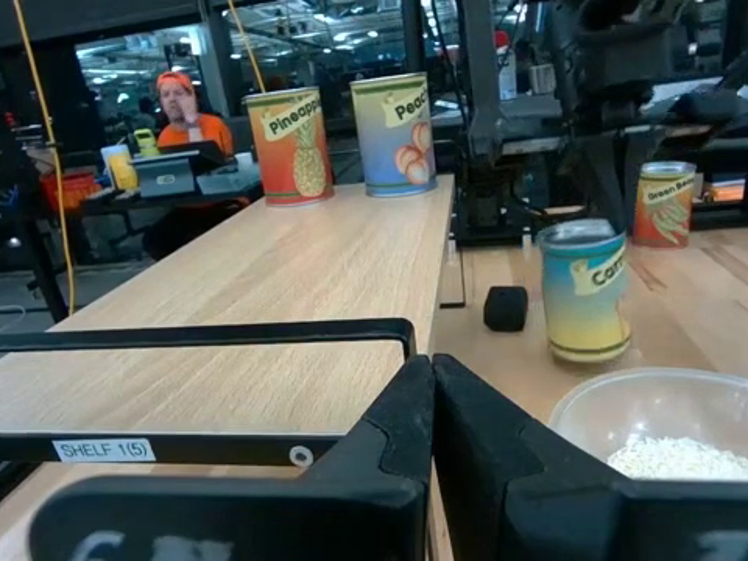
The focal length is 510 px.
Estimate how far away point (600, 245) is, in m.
0.376
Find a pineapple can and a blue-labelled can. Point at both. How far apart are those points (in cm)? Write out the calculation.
Pineapple can: pixel (664, 200), depth ≈ 62.6 cm
Blue-labelled can: pixel (585, 278), depth ≈ 38.6 cm
Difference in the image plane ≈ 22.3 cm
Depth difference = 62.6 − 38.6 = 24.0 cm
Straight-line distance = √(difference in the image plane² + depth difference²) = √(22.3² + 24.0²) = 32.8 cm
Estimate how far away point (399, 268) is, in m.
0.278
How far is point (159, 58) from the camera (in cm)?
328.1
